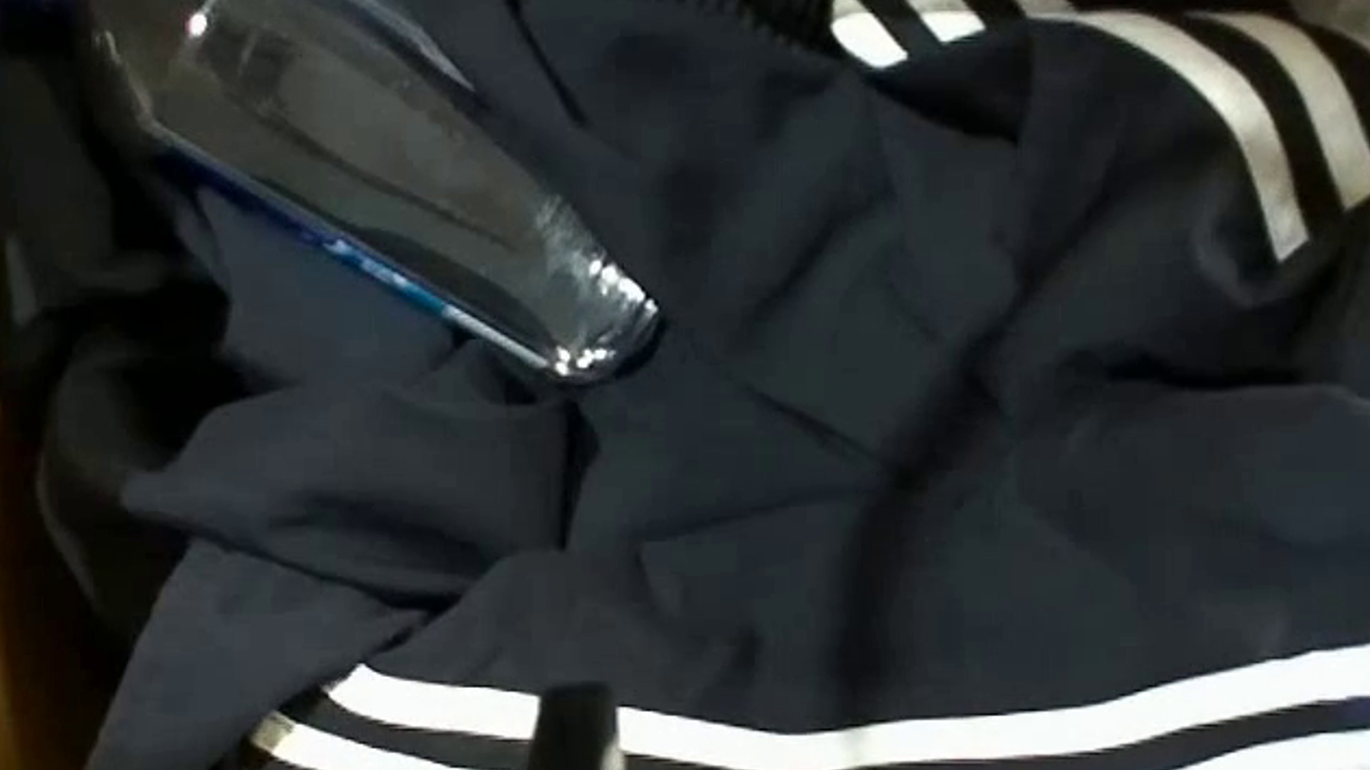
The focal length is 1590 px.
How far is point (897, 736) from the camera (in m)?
0.378
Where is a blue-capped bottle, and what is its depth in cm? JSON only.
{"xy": [266, 68], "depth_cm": 37.4}
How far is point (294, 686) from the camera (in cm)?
34.8
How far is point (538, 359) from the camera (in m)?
0.415
